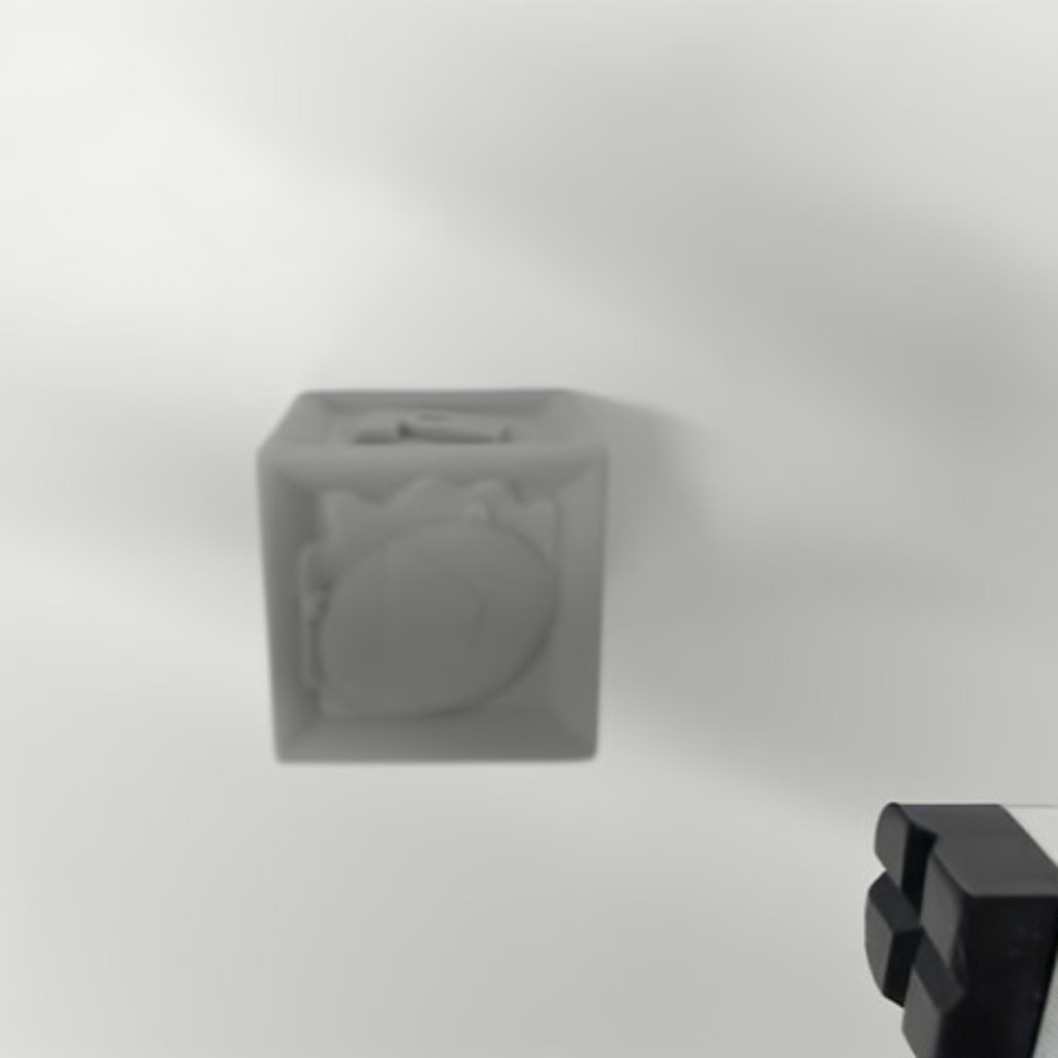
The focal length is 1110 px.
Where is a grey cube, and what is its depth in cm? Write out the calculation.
Position in the image: (433, 519)
Endpoints: (265, 575), (600, 575)
Size in pixels = 600 − 265 = 335 px
True size ≈ 5.3 cm
Depth = focal length × true size ÷ size in pixels = 1110 × 5.3 ÷ 335 = 17.6 cm
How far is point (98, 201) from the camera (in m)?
0.212
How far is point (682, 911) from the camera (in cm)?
25.4
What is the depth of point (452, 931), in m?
0.256
